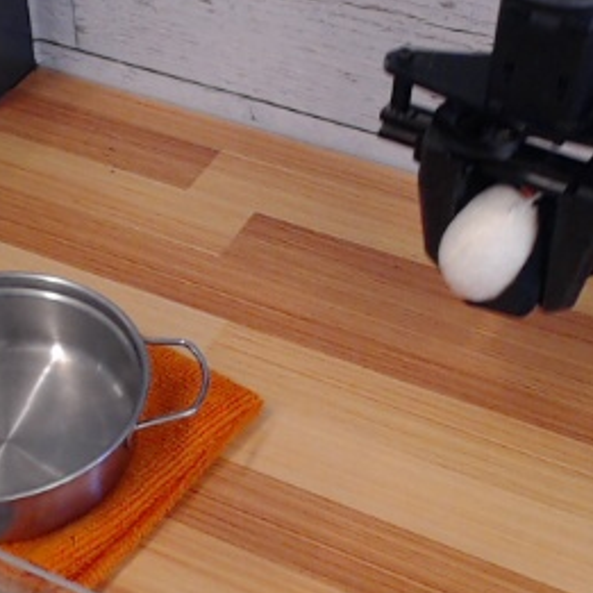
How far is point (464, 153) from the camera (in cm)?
42.3
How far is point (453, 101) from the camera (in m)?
0.431
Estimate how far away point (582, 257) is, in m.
0.419
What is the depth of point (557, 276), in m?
0.430
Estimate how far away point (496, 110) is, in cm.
40.8
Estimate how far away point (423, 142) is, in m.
0.429
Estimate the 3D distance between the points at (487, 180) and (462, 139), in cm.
3.0
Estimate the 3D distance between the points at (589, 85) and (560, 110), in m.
0.010
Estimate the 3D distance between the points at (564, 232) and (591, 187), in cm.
1.8
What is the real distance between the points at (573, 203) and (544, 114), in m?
0.028
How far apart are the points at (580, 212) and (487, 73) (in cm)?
5.2
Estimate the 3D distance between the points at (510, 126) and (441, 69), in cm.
3.2
